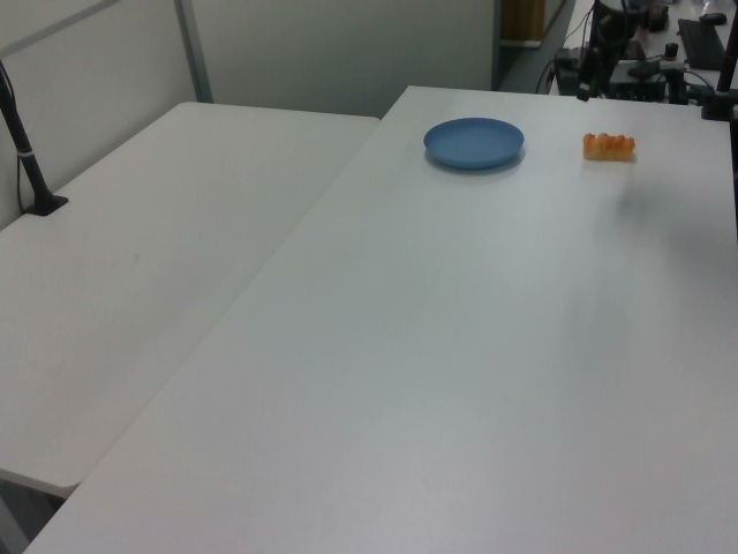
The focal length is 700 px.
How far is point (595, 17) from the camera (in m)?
1.220
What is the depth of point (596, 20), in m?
1.216
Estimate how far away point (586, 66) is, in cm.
122.5
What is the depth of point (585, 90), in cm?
126.6
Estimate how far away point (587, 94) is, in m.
1.271
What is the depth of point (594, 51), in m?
1.209
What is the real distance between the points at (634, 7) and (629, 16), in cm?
3.1
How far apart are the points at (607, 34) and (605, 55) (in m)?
0.041
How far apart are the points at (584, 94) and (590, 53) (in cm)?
8.0
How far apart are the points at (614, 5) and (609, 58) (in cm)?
9.8
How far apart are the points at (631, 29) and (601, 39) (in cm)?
5.0
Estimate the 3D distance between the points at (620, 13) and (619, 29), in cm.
3.0
